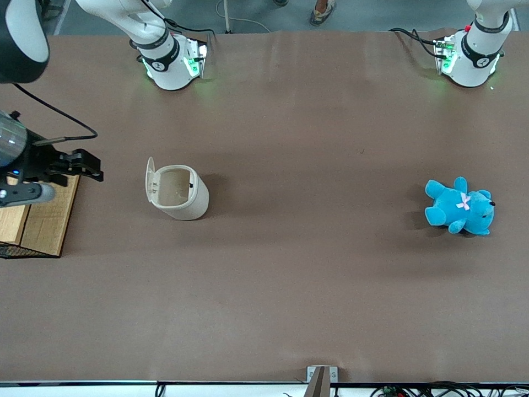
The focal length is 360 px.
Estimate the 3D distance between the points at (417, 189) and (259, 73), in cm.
70.0
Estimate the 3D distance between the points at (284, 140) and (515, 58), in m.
0.893
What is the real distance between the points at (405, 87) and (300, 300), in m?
0.809
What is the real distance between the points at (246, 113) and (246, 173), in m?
0.226
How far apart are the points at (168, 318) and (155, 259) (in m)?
0.183
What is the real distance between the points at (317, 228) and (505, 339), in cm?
59.8
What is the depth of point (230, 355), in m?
0.982
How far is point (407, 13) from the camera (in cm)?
247.0
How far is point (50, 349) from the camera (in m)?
0.995
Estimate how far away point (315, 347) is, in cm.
98.3
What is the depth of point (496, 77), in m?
1.281
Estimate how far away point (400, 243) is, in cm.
108.2
